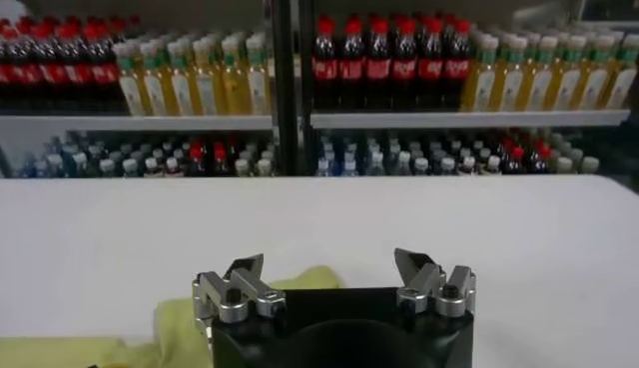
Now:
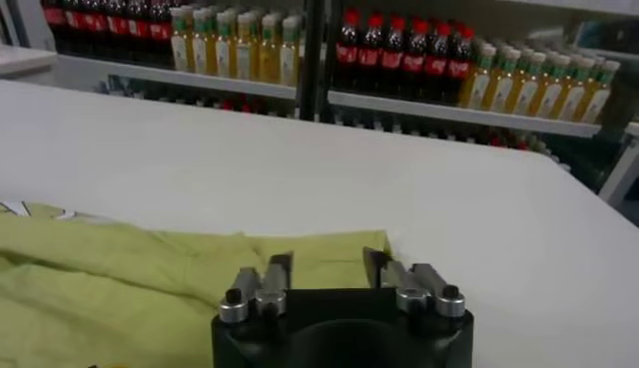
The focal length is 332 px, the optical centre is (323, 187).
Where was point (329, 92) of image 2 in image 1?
[312, 116]
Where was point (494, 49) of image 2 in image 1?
[496, 40]
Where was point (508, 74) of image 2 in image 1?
[516, 66]
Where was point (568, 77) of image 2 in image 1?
[585, 60]
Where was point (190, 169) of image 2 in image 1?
[110, 310]
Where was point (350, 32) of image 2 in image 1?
[327, 44]
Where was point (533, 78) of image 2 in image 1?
[546, 67]
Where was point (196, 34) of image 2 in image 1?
[147, 71]
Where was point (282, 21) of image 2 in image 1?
[245, 41]
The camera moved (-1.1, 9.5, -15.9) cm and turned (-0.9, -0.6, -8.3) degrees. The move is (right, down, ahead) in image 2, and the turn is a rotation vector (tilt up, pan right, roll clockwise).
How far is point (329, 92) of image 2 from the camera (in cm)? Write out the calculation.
Same point in image 1: (312, 116)
Lens distortion: small
With the camera's turn undone = (312, 116) rotated by (0.9, 0.6, 8.3) degrees = (326, 110)
Shift in y = 110 - 92 = 18 px
Pixels from centre = 110 - 187 = -77 px
Depth = (focal length * move down - pixels from centre * move ahead) / shift = (332 * 9.5 - (-77) * (-15.9)) / 18 = (3154 - 1224.3) / 18 = 1929.7 / 18 = 107.2 cm
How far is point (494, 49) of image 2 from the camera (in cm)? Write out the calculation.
Same point in image 1: (496, 40)
Lens distortion: small
With the camera's turn undone = (496, 40) rotated by (0.9, 0.6, 8.3) degrees = (522, 60)
Shift in x = 522 - 494 = 28 px
Pixels from centre = 522 - 323 = 199 px
Depth = (focal length * move right - pixels from centre * move ahead) / shift = (332 * (-1.1) - 199 * (-15.9)) / 28 = (-365.2 - (-3164.1)) / 28 = 2798.9 / 28 = 100.0 cm
